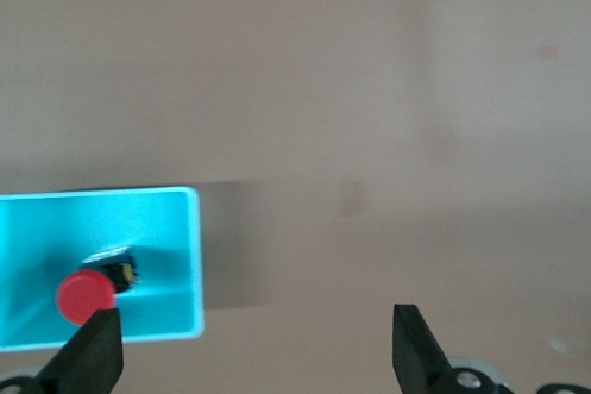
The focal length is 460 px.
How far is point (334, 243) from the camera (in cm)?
40.9
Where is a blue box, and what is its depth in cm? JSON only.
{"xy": [41, 236], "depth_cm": 38.3}
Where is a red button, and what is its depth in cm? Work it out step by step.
Position in the image: (86, 292)
Edge pixels: (58, 308), (111, 281)
Apparent span = √((111 - 58)² + (308 - 281)²) = 59 px
Actual span ≈ 3.9 cm
Distance from the camera = focal length · actual span / apparent span = 460 · 3.9 / 59 = 30.4 cm
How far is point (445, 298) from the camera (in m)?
0.42
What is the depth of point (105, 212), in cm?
39.1
